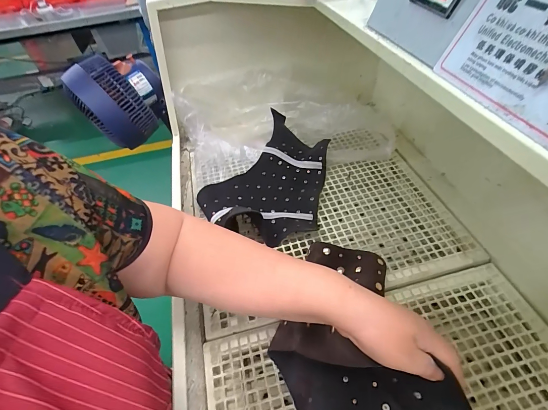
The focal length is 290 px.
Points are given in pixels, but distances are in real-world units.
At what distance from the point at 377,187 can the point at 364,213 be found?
0.242 feet

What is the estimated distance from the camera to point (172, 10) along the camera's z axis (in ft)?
1.635

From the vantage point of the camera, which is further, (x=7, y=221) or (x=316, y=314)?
(x=316, y=314)

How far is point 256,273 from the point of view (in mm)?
272

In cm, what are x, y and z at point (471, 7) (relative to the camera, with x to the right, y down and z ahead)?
(14.5, -14.5, 21.0)

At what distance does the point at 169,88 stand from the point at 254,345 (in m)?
0.513

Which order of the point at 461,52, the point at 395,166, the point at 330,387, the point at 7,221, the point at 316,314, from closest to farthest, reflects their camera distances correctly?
the point at 7,221 → the point at 461,52 → the point at 316,314 → the point at 330,387 → the point at 395,166

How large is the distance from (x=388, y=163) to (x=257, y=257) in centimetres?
42.5

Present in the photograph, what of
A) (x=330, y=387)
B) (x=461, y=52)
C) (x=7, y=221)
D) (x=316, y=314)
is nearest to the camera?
(x=7, y=221)

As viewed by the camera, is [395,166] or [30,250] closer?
[30,250]

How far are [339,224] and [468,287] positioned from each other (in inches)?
8.16

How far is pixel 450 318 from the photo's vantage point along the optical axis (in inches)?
15.19

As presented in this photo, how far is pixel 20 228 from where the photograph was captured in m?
0.175

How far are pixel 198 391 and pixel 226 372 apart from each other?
0.039 meters

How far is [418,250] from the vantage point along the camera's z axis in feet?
1.498

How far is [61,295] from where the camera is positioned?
0.572ft

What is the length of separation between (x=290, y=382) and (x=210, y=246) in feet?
0.680

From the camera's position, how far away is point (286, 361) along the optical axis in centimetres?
36.5

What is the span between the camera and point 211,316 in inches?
16.41

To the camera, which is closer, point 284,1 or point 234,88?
point 284,1

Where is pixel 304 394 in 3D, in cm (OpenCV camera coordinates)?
(3.7, 22.7, 34.2)

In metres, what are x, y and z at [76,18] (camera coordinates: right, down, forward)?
(-1.305, -1.232, 1.889)

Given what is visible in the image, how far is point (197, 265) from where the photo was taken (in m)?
0.276
